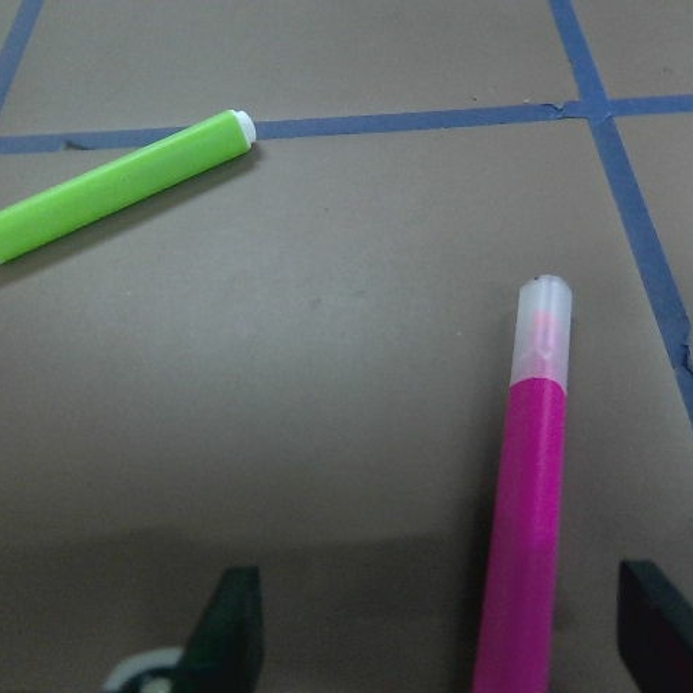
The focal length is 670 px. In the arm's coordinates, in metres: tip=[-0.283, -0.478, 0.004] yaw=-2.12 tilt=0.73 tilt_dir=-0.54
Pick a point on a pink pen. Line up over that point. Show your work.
Pink pen: pixel (514, 648)
Going straight down, the gripper lands at: (435, 592)
Offset right in the picture ≈ 0.015 m
Offset up in the picture ≈ -0.015 m
Picture right, in the arm's axes = (cos(yaw), sin(yaw)) = (cos(-2.12), sin(-2.12)) = (-0.522, -0.853)
Picture up, in the arm's axes = (-sin(yaw), cos(yaw)) = (0.853, -0.522)
Move = offset right × picture right + offset up × picture up = 0.015 × (-0.522, -0.853) + (-0.015) × (0.853, -0.522) = (-0.021, -0.005) m
Target = tip + move = (-0.283, -0.478) + (-0.021, -0.005) = (-0.304, -0.483) m
Length of the move = √((-0.021)² + (-0.005)²) = 0.022 m
Lined up before moving (within 0.02 m)? 0.022 ≥ 0.02, so no
